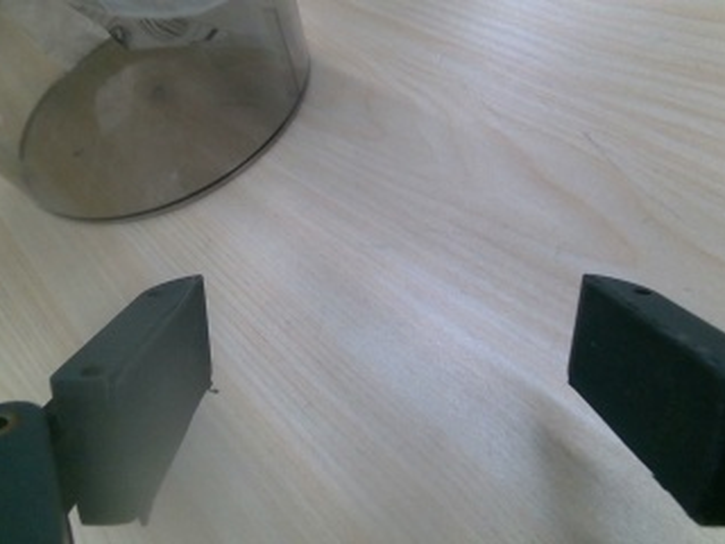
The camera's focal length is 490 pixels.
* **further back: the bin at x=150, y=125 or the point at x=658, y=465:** the bin at x=150, y=125
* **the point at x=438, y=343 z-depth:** 14.1 centimeters
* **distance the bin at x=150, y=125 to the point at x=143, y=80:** 1.6 centimeters
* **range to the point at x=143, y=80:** 15.7 centimeters
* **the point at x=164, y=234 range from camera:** 18.0 centimeters
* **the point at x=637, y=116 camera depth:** 17.0 centimeters
